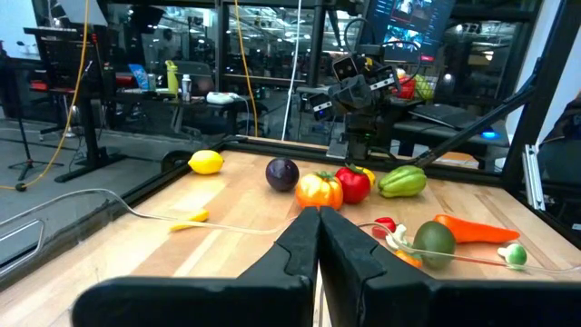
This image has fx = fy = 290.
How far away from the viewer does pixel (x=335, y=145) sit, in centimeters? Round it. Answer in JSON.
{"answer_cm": 81}
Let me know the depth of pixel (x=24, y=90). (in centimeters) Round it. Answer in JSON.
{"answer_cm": 272}
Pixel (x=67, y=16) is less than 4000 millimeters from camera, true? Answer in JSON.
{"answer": true}
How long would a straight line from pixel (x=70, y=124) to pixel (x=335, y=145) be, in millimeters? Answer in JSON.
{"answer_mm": 2626}
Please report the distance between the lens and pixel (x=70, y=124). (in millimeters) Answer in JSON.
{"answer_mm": 2474}
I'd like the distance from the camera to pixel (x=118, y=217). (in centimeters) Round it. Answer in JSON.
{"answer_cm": 43}
